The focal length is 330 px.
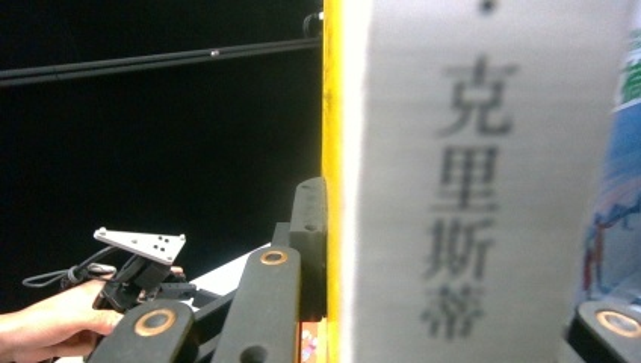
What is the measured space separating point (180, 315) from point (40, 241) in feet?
3.885

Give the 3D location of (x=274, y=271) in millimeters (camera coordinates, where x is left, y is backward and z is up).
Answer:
(11, -76, -21)

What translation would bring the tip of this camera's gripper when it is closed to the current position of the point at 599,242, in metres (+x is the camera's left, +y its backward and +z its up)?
(-0.212, -0.145, -0.041)

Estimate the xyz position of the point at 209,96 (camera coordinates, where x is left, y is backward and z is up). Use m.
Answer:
(0.402, -1.192, 0.312)

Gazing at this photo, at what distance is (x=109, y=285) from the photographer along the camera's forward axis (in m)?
0.317

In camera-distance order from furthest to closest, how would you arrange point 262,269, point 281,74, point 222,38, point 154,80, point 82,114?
point 281,74 → point 222,38 → point 154,80 → point 82,114 → point 262,269

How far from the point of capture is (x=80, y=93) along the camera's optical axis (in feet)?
3.149

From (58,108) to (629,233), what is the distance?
1234 mm

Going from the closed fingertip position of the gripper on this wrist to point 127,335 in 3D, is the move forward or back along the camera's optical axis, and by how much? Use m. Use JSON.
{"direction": "back", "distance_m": 0.053}

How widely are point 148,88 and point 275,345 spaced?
3.941ft

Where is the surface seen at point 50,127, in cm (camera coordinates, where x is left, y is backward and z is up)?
(76.6, -92.7, 15.4)

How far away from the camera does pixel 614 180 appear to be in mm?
258

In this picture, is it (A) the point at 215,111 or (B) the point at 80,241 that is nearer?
(B) the point at 80,241

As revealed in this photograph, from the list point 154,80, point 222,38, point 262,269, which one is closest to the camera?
point 262,269

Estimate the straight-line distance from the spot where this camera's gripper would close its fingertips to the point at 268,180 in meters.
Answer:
1.289

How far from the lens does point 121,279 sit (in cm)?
31.5

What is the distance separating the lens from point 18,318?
304 mm

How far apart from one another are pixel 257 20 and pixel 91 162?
78.1cm

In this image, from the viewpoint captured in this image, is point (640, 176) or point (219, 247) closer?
point (640, 176)

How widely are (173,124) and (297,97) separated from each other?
527 mm

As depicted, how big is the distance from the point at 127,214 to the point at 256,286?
1.181m

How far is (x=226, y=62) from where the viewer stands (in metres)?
1.217

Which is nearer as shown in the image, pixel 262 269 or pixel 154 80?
pixel 262 269

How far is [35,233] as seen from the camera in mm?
934

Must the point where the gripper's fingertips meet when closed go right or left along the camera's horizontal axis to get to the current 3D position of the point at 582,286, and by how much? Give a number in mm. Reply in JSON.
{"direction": "right", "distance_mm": 192}

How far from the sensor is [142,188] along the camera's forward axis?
43.00 inches

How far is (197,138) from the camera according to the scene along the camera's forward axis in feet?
3.882
